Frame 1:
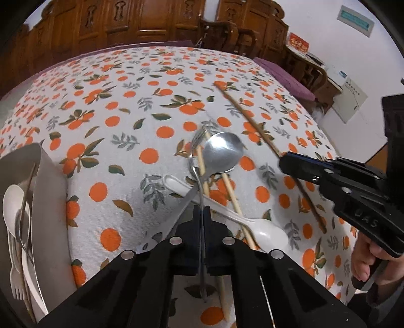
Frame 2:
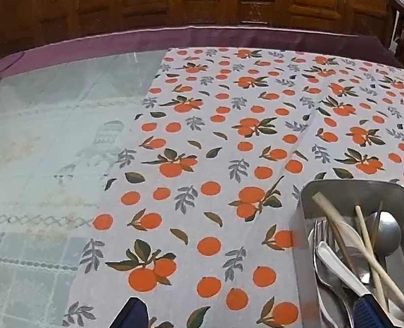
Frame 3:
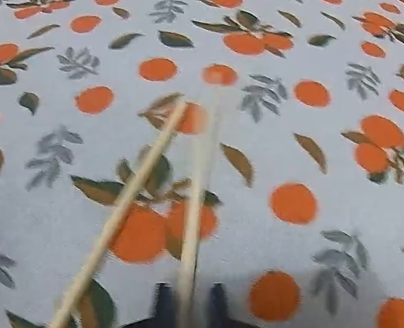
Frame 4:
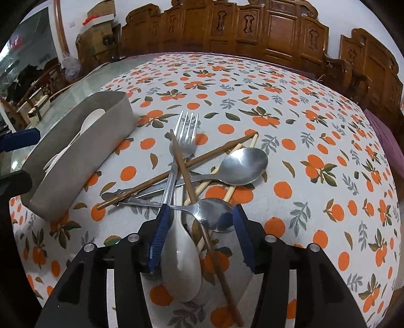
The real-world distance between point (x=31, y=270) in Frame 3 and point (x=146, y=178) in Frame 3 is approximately 64 mm.
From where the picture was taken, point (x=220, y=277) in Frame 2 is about 253 mm away.
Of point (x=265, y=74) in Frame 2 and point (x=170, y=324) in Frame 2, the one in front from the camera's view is point (x=170, y=324) in Frame 2.
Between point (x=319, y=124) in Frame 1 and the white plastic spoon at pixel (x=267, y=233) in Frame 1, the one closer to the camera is the white plastic spoon at pixel (x=267, y=233) in Frame 1.
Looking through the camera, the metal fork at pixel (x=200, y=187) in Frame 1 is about 153 mm away.
